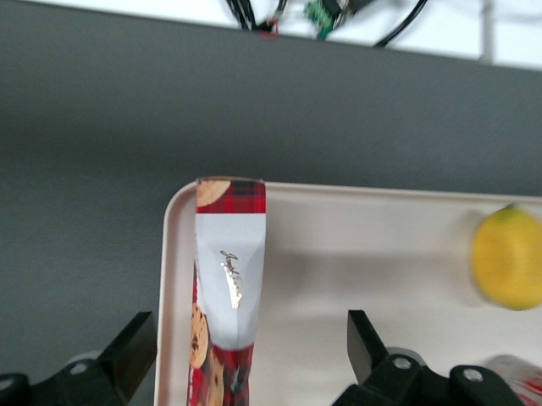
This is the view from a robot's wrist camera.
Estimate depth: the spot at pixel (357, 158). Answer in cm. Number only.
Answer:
29.2
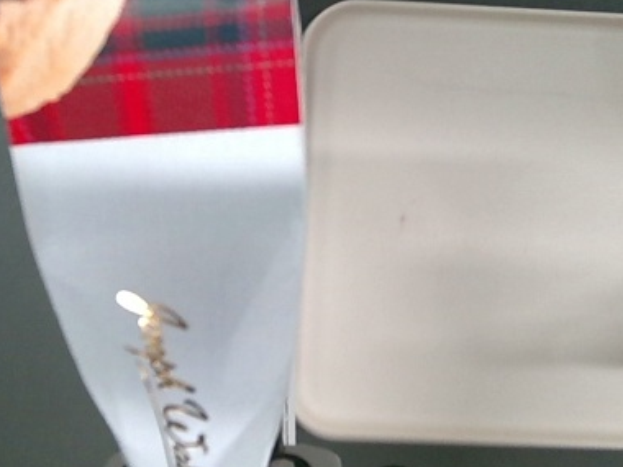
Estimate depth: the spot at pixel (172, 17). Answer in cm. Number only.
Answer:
8.2
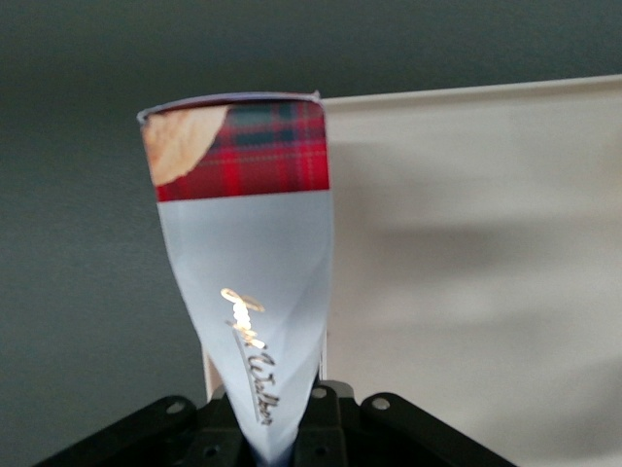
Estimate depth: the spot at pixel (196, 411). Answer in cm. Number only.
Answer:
11.3
